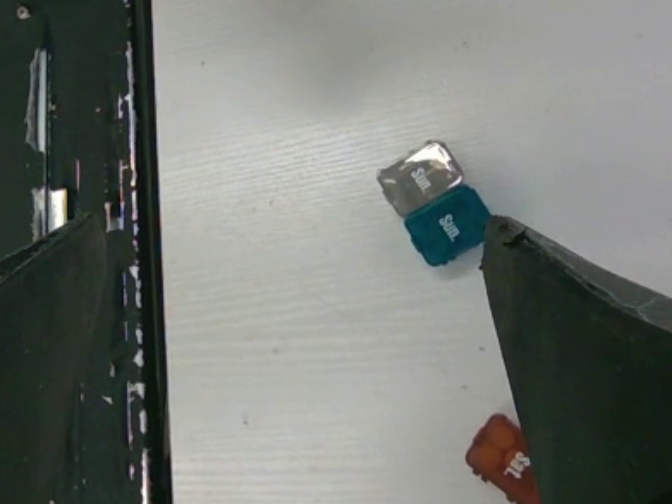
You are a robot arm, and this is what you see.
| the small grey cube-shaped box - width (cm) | 2.6 |
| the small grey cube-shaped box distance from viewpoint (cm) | 34.3 |
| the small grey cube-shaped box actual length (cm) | 3.9 |
